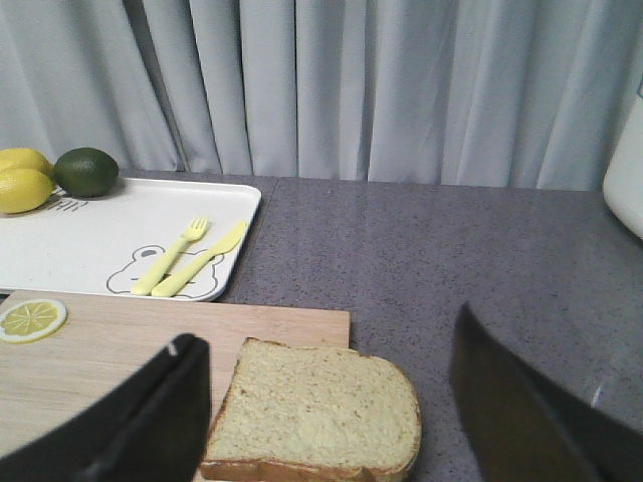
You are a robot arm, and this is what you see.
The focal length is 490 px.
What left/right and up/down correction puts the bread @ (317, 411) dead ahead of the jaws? I'd say 0.5 centimetres to the left and 17.2 centimetres down.
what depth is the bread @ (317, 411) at I'd estimate 35.0 centimetres.
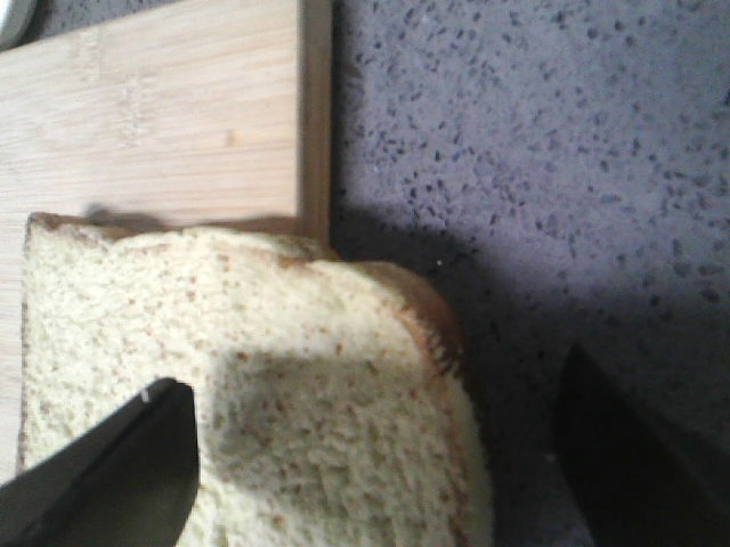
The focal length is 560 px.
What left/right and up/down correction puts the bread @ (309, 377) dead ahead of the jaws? I'd say 1.4 centimetres to the left and 0.4 centimetres up.
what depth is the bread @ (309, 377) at I'd estimate 12.2 centimetres.
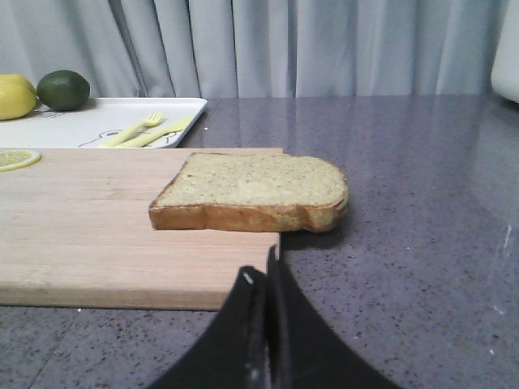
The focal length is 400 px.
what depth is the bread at I'd estimate 29.7 centimetres.
